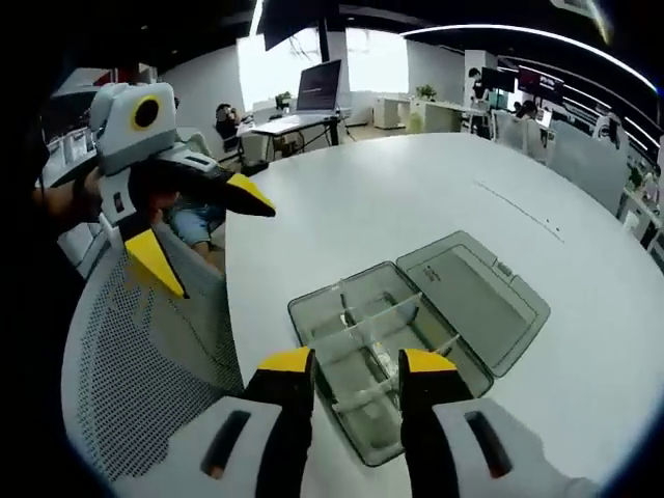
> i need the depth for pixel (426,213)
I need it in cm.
It's 38.0 cm away.
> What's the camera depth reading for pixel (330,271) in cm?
Pixel (330,271) sits about 29.5 cm away.
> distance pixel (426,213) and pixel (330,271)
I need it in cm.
About 21.1 cm.
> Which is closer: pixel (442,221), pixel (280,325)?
Pixel (280,325) is closer to the camera.
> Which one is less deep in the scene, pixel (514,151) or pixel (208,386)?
It's pixel (208,386).
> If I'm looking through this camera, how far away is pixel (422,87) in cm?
350.8 cm from the camera.
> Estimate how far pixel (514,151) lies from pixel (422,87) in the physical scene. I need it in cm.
It comes to 415.8 cm.
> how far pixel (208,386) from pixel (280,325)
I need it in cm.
~11.6 cm
